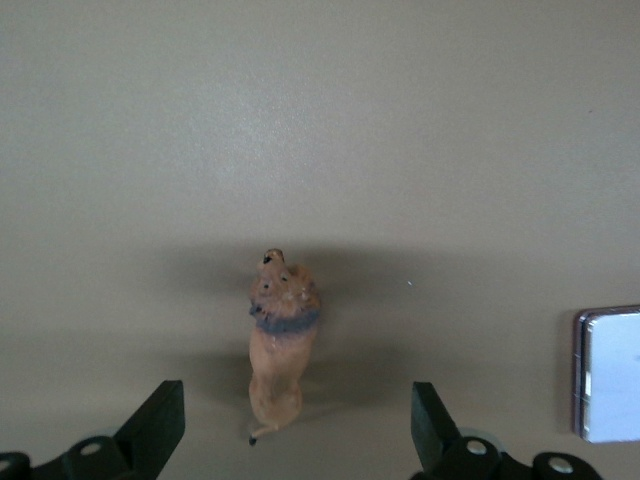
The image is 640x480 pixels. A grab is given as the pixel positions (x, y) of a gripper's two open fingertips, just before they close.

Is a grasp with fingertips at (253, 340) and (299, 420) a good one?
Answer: No

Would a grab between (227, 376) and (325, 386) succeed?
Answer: Yes

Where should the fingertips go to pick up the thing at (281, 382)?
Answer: [[219, 312], [346, 328]]

